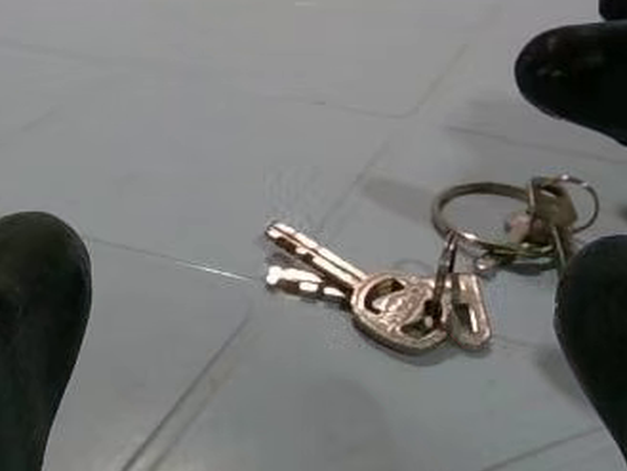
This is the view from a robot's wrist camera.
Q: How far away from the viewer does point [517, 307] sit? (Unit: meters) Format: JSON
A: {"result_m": 0.203}
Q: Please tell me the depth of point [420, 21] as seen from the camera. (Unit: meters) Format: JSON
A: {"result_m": 0.391}
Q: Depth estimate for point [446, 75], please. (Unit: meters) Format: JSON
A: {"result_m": 0.333}
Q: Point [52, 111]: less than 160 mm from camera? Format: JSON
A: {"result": false}
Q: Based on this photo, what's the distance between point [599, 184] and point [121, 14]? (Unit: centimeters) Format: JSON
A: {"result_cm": 23.5}
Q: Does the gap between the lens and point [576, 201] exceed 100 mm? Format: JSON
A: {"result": true}
